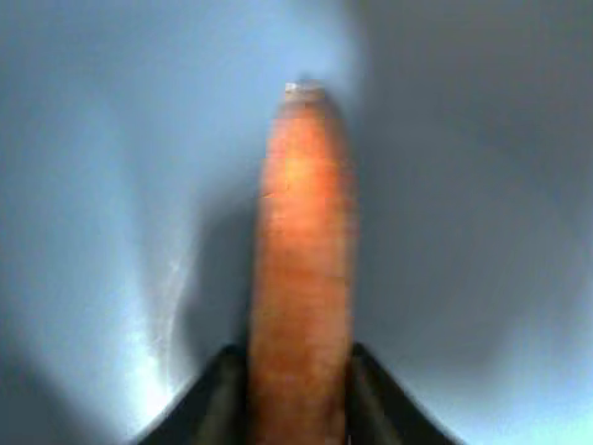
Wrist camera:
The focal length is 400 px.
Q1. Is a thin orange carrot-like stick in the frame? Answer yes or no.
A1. yes

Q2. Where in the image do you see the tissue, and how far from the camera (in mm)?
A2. I can't find the tissue in this picture.

